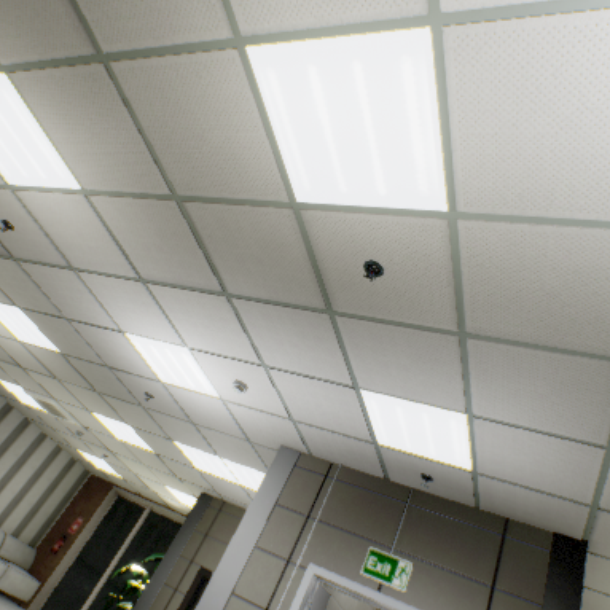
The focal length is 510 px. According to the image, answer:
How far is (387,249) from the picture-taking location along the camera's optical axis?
3.14 metres

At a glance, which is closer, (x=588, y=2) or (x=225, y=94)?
(x=588, y=2)

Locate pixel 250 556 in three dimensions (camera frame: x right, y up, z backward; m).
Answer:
(-0.58, -2.74, -5.63)

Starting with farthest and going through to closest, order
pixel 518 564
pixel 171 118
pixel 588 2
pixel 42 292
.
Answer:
pixel 42 292, pixel 518 564, pixel 171 118, pixel 588 2

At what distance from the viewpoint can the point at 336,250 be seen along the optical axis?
336 cm

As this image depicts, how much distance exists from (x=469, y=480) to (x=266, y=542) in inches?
92.0

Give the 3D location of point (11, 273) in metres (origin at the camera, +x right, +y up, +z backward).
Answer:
(-3.48, 0.39, -6.19)

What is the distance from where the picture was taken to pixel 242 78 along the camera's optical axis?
8.85ft

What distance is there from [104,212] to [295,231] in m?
1.85

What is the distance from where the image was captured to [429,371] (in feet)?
12.8

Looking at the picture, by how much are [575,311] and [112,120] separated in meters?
3.13

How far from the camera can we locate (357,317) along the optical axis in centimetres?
383

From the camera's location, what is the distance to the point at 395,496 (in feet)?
18.5

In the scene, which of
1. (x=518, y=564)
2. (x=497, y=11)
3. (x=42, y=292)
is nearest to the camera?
(x=497, y=11)

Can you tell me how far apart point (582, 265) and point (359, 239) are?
127cm

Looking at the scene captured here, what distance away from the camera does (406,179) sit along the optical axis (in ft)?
8.86

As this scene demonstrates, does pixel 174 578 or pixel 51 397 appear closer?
pixel 174 578

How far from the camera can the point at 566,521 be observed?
4.69 meters

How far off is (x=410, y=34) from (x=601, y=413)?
2735mm

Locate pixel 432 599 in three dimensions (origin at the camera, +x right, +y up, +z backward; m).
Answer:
(1.22, -2.80, -4.86)

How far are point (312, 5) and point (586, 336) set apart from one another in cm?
233

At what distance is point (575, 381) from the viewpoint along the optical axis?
326cm

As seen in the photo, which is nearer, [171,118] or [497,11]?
[497,11]
